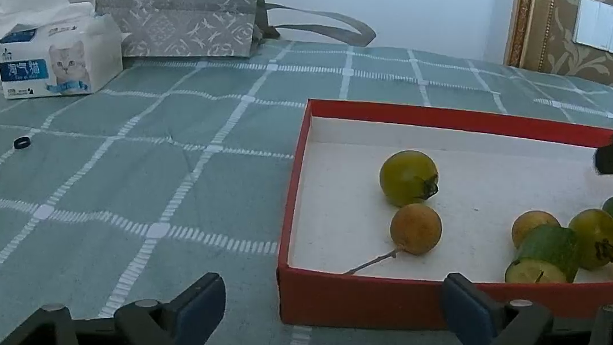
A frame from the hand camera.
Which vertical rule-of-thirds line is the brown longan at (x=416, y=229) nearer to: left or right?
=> right
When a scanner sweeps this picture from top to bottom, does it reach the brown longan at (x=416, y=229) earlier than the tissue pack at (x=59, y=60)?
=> no
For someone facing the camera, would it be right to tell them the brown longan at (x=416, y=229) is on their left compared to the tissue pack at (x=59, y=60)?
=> yes
